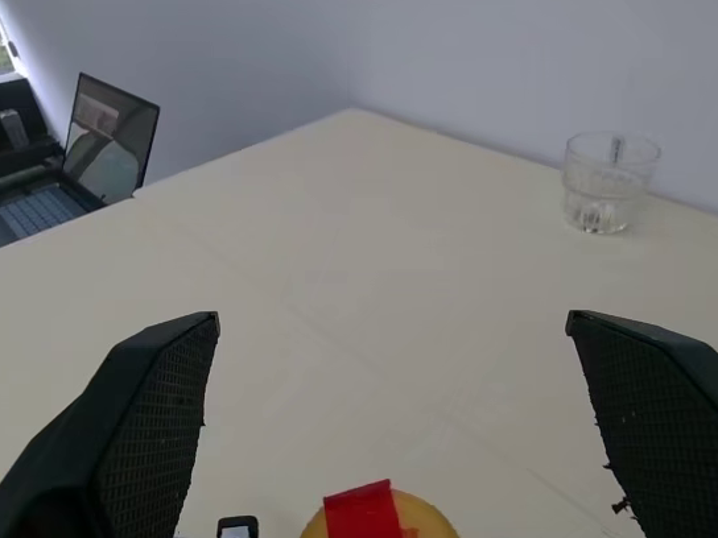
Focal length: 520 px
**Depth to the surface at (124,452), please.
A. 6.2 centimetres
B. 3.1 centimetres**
A.

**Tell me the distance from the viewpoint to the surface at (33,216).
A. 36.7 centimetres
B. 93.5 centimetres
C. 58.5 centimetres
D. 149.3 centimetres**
B.

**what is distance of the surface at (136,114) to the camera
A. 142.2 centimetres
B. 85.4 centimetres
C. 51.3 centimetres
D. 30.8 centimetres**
B.

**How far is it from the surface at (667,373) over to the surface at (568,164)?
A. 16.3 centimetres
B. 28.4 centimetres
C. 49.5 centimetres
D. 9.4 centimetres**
C.

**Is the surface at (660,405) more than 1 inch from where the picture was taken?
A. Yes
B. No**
A.

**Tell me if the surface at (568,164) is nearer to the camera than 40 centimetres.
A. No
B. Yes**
A.

